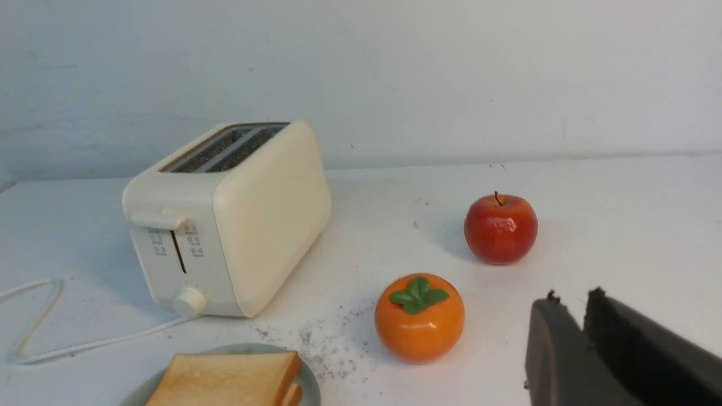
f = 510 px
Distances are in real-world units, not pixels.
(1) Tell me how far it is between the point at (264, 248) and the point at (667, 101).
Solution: They're about 60.7 cm apart.
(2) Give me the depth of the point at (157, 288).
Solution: Its depth is about 55.0 cm.
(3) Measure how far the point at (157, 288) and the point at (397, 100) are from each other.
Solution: Close to 46.9 cm.
